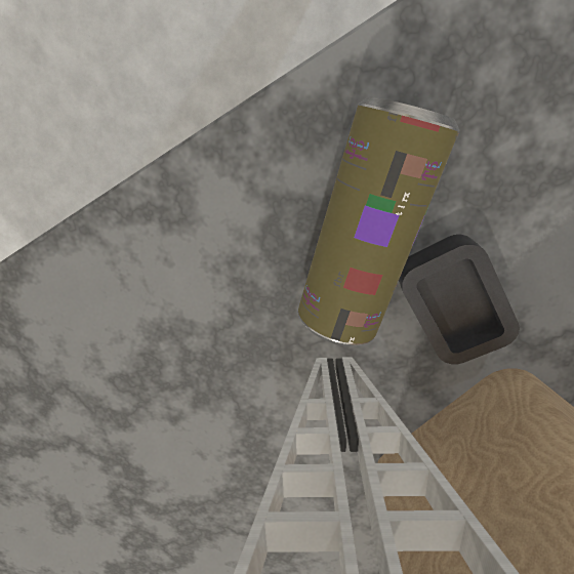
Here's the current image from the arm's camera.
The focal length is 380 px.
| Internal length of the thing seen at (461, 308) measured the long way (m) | 0.061 |
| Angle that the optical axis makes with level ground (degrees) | 65 |
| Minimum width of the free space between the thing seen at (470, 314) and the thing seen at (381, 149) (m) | 0.006 |
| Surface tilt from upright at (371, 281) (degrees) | 75 |
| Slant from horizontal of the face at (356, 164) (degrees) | 49 |
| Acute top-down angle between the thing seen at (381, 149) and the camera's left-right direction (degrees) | 76 |
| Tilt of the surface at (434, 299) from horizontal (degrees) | 0 |
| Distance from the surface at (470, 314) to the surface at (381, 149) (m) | 0.138 |
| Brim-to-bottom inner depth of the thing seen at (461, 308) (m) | 0.013 |
